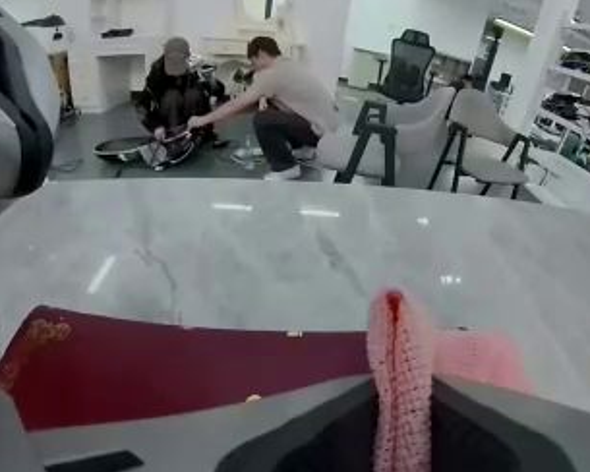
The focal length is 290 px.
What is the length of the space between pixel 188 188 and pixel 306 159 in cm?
180.5

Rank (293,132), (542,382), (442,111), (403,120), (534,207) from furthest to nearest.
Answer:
(293,132)
(403,120)
(442,111)
(534,207)
(542,382)

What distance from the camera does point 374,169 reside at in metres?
1.106

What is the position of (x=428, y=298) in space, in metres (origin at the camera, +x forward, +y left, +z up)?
(0.201, -0.098, -0.049)

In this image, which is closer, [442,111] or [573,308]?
[573,308]

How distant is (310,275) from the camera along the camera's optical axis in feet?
0.736

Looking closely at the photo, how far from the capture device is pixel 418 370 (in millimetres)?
83

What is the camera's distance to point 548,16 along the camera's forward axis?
156.2 cm

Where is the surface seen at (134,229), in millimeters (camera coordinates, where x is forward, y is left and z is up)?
(267, 144, 5)

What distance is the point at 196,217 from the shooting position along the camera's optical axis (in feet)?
0.927

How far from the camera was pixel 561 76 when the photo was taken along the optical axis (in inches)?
66.37

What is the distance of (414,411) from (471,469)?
0.081ft

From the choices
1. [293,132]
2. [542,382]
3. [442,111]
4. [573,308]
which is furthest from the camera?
[293,132]

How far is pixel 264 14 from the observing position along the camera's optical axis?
277.0cm

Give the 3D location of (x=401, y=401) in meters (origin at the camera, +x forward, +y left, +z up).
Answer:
(0.080, -0.030, -0.053)

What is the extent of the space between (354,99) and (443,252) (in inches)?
168.54

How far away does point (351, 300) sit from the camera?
0.669 ft

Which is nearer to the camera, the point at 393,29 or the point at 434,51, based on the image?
the point at 434,51

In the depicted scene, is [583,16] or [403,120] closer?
[403,120]

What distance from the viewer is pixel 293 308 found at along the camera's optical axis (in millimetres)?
200

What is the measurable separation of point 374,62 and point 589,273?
5.013 meters

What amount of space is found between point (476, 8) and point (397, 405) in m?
5.696

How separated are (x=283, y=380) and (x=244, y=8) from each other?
3617mm
